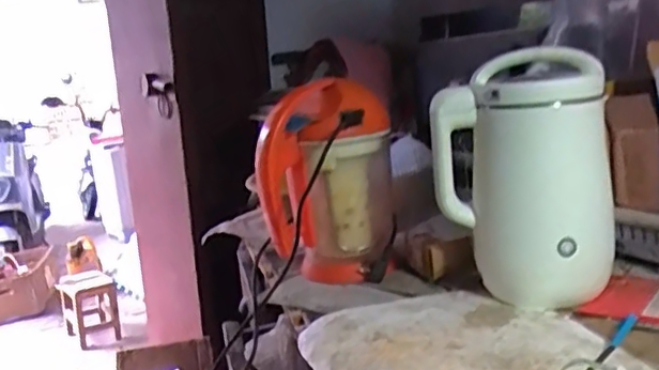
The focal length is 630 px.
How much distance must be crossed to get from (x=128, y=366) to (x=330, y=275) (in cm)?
82.4

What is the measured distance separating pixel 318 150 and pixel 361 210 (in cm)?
12.9

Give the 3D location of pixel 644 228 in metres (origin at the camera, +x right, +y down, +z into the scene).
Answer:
(0.430, 0.059, 0.855)

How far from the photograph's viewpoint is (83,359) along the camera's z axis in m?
2.537

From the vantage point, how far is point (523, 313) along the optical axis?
73.9 centimetres

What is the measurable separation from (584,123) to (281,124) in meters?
0.404

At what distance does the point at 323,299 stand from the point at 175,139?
81.0cm

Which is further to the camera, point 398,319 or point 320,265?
point 320,265

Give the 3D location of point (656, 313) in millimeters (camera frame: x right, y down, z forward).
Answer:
(366, 144, 702)

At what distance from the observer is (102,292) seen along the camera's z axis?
2519mm

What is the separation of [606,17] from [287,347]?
75.3 centimetres

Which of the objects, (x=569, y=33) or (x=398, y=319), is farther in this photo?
(x=569, y=33)

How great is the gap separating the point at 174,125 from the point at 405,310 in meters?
0.943

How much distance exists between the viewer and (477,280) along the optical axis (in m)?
0.851

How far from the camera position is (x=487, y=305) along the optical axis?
0.777 meters

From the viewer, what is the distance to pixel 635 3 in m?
1.058

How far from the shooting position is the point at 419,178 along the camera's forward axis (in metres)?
1.040

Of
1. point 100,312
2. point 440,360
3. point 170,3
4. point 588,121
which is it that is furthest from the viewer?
point 100,312

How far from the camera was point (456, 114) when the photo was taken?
76.4 centimetres

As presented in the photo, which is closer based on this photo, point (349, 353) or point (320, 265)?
point (349, 353)

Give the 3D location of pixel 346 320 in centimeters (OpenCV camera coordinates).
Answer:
(2.0, 16.3, 75.3)

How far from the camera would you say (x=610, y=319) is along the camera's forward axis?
70.7 cm

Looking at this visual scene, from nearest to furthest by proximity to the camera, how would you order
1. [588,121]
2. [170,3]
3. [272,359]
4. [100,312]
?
[588,121], [272,359], [170,3], [100,312]
